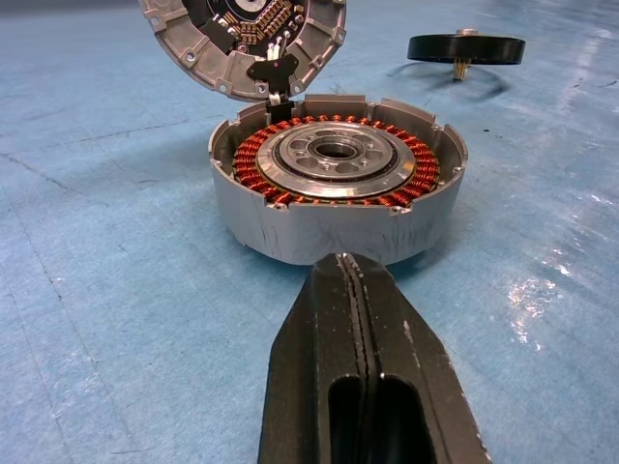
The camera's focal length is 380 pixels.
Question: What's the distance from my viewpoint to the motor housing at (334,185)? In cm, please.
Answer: The motor housing at (334,185) sits about 13.0 cm away.

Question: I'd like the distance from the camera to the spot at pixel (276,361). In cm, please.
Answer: About 6.6 cm.

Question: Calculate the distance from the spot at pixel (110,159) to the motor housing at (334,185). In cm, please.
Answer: I get 12.5 cm.

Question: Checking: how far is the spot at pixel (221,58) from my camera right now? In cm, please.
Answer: Around 16.3 cm.

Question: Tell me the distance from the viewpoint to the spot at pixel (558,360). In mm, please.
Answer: Roughly 112 mm.

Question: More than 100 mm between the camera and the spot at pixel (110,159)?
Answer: yep

